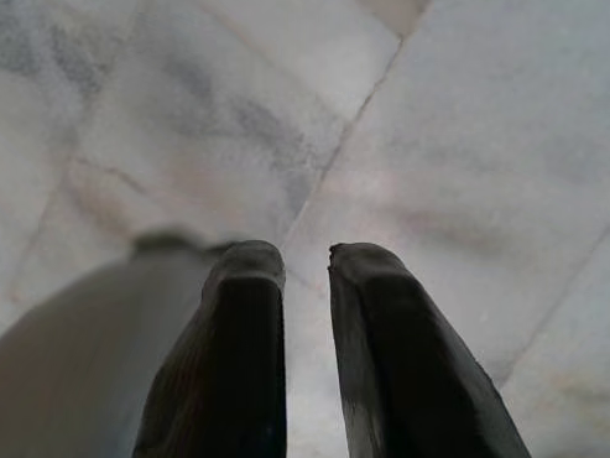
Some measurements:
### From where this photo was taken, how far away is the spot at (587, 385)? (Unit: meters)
Somewhere near 0.655 m.

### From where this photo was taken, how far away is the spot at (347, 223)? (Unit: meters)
Somewhere near 0.622 m.

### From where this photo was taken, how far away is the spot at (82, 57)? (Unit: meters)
Somewhere near 0.594 m.

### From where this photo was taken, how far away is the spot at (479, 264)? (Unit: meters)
Somewhere near 0.635 m.

